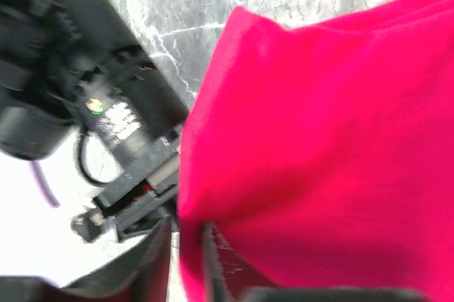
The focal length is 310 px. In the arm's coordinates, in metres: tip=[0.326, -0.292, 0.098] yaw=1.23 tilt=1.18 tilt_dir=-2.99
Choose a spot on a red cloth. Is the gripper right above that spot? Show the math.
Red cloth: pixel (317, 137)
Where the gripper would land: (281, 226)
Offset right in the picture: about 0.045 m
Offset up in the picture: about 0.044 m
Picture right, in the arm's axes = (cos(yaw), sin(yaw)) = (cos(1.23), sin(1.23)) = (0.334, 0.942)
Picture up, in the arm's axes = (-sin(yaw), cos(yaw)) = (-0.942, 0.334)
Move = offset right * picture right + offset up * picture up = 0.045 * (0.334, 0.942) + 0.044 * (-0.942, 0.334) = (-0.026, 0.057) m
Target = tip + move = (0.326, -0.292) + (-0.026, 0.057) = (0.300, -0.235) m
Length of the move = sqrt((-0.026)^2 + 0.057^2) = 0.063 m
Lined up (within 0.02 m)? 0.063 >= 0.02, so no
